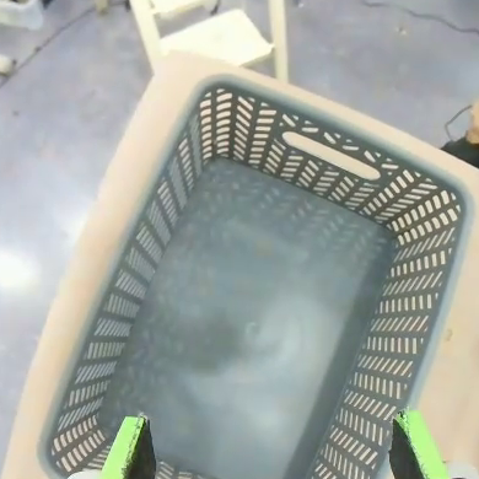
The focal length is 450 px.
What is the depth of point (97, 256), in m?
0.40
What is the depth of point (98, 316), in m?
0.28
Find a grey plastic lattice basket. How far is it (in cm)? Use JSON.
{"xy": [267, 323], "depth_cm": 40.2}
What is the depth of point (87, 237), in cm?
39.6
